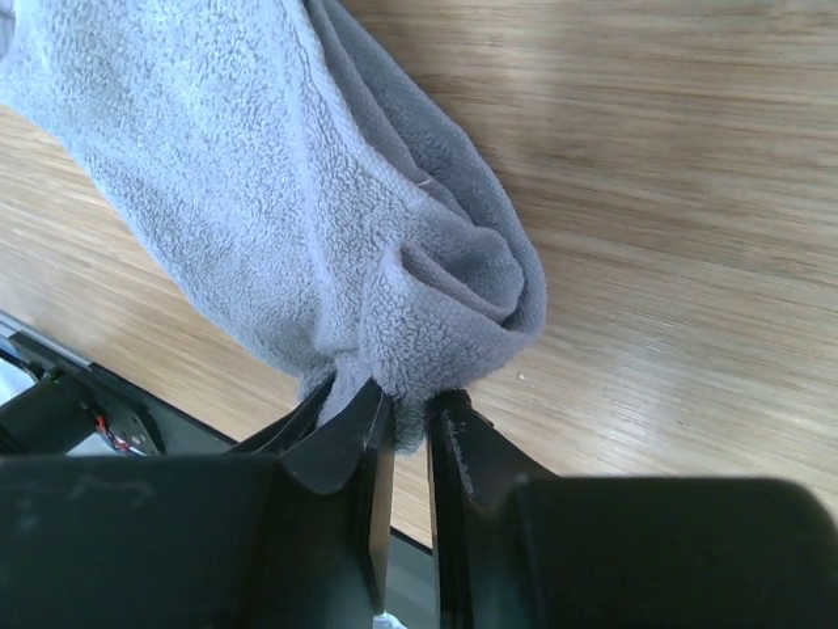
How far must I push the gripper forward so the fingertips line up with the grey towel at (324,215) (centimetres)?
2.6 centimetres

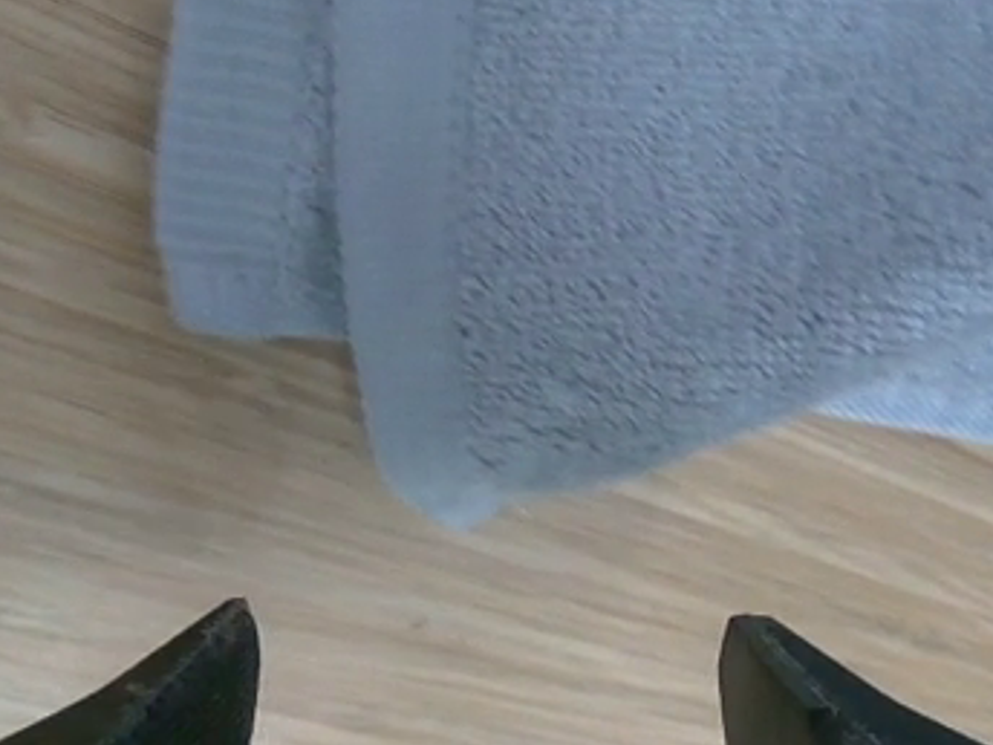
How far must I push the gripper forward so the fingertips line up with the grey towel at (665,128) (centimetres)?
4.6 centimetres

